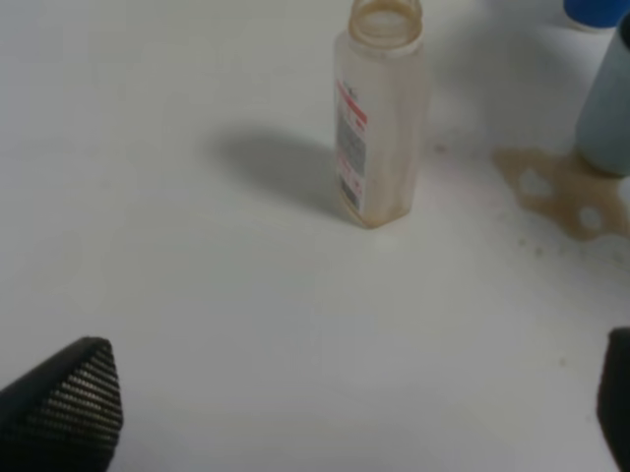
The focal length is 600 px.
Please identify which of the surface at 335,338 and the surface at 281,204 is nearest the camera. the surface at 335,338
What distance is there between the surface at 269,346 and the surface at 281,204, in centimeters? ~10.7 centimetres
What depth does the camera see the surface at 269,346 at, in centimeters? ~33.7 centimetres
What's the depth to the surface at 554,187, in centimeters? ~40.8 centimetres
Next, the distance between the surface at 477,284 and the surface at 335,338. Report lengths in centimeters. ~9.3 centimetres
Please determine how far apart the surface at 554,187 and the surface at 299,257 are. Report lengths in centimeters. ~18.1 centimetres
